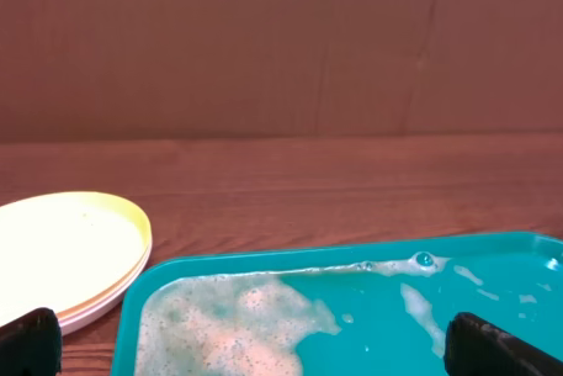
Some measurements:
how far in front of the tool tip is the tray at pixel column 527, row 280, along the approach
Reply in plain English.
Approx. 21 cm.

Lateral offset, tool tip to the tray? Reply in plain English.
Just about 24 cm to the right.

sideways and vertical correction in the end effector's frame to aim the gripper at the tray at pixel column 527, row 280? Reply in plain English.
Shift 24 cm to the right and 16 cm down.

